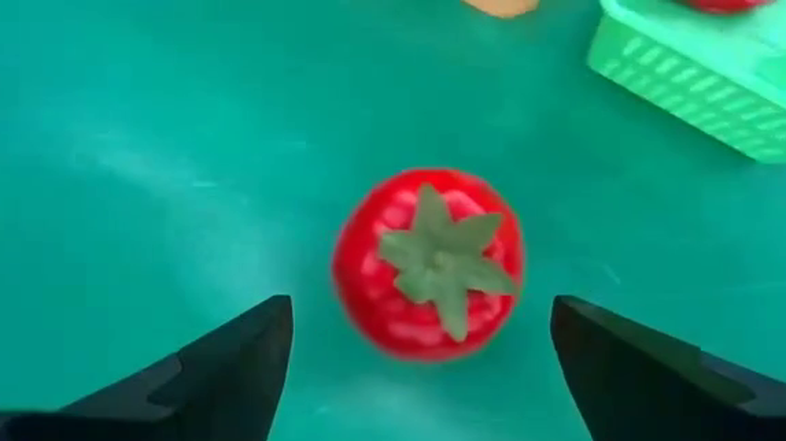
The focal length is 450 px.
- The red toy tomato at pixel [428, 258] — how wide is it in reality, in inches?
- roughly 2.4 inches
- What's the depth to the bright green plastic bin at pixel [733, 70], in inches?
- roughly 5.6 inches
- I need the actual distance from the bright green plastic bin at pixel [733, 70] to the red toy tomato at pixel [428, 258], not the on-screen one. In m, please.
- roughly 0.116 metres
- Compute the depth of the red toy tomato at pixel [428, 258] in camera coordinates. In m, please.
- roughly 0.138 metres
